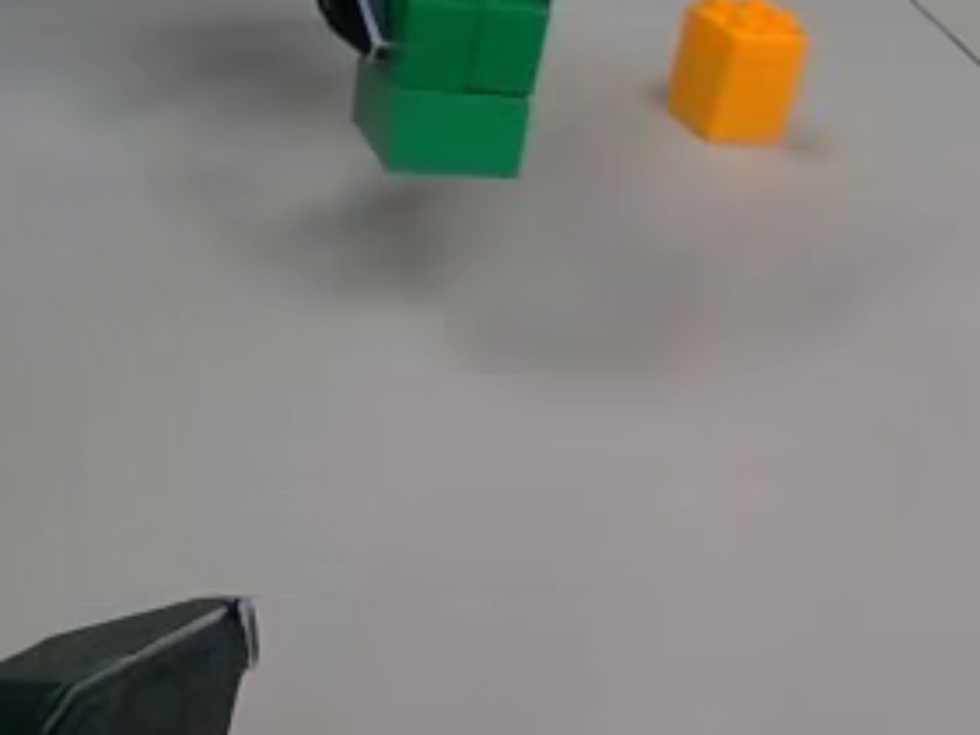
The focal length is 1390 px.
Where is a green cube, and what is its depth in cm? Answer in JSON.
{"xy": [425, 131], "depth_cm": 32.4}
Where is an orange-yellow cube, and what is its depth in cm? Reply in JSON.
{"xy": [743, 50], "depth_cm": 43.7}
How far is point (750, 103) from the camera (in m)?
0.452
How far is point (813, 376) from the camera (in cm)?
34.8
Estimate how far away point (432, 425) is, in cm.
29.4
